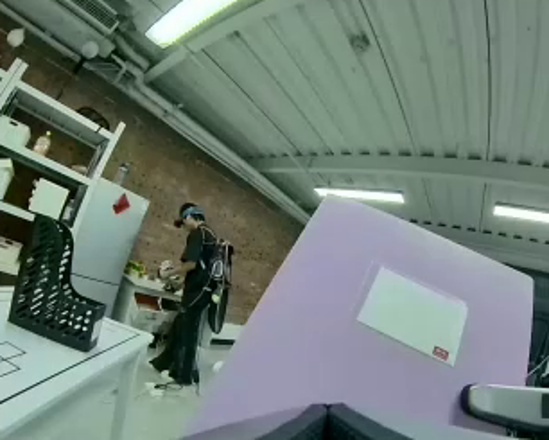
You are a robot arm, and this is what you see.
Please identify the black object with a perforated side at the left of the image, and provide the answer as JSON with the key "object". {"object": "file holder"}
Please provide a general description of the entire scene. The image shows a tilted view of an indoor workspace, with a large light purple folder-like object bearing a white label in the foreground. A person wearing dark clothing, headgear and a backpack stands at a counter in the background. To the left are a white table with a black file holder, white shelving and a pale cabinet bearing a red diamond-shaped marking.
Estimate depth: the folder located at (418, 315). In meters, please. ~0.19 m
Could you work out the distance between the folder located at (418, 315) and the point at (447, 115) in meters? ~2.60 m
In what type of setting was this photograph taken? The photograph was taken in an indoor workspace with a brick wall and a pale ribbed ceiling.
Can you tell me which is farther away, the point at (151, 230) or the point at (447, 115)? the point at (151, 230)
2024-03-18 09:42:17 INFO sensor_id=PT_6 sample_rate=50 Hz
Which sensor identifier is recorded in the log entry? The recorded sensor identifier is PT_6.
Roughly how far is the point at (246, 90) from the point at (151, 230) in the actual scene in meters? ~2.02 m
